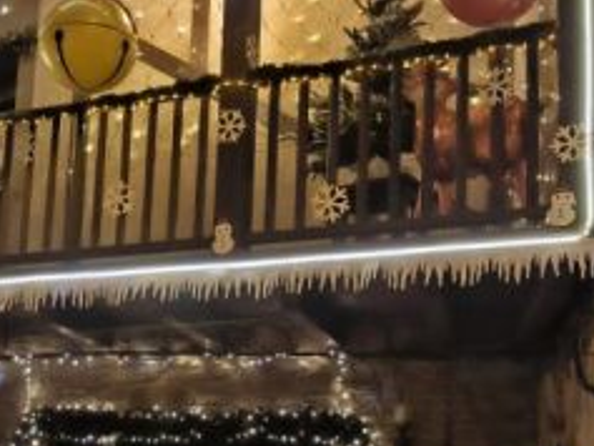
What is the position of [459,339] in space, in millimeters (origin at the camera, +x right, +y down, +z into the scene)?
(1105, 803, 8152)

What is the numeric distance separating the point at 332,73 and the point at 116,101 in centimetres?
156

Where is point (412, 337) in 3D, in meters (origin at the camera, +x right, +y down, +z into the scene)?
(0.78, 0.79, 8.14)

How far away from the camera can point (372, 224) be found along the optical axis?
7.11m

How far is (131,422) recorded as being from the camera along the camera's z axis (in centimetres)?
912

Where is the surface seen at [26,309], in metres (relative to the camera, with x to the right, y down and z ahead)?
(-1.87, 0.59, 8.00)

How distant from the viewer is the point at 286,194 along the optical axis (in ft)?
31.0

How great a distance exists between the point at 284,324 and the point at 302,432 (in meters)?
1.00

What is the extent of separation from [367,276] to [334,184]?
2.58 feet

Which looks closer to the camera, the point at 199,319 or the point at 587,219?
the point at 587,219

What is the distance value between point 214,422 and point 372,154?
93.9 inches

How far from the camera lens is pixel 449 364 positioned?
8418mm

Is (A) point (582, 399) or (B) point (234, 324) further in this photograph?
(B) point (234, 324)

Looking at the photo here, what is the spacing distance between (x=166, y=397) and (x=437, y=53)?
11.4 feet

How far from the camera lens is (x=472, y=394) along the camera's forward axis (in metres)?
8.32

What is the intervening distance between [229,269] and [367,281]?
960 millimetres

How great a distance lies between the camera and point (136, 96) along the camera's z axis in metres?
7.99

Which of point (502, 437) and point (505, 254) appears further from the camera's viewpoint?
point (502, 437)

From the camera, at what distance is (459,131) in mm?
7040

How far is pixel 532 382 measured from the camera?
823 centimetres

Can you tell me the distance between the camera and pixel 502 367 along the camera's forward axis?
8315 mm
